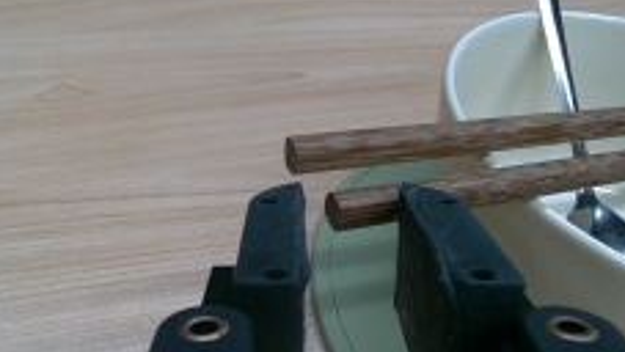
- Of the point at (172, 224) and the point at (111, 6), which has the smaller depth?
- the point at (172, 224)
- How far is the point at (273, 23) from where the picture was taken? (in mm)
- about 306 mm
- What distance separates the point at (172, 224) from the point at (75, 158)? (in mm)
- about 47 mm
